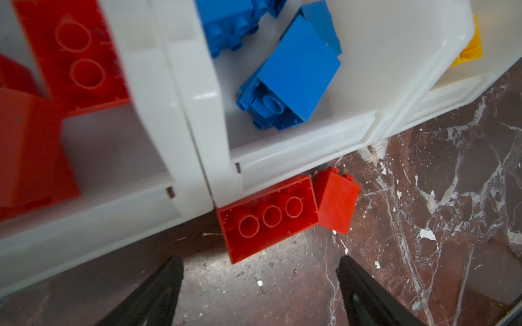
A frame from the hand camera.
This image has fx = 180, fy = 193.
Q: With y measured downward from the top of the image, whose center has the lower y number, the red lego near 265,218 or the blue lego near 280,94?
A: the blue lego
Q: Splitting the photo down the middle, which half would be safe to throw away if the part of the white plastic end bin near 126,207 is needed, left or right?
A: right
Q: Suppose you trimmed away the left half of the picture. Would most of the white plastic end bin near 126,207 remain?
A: no
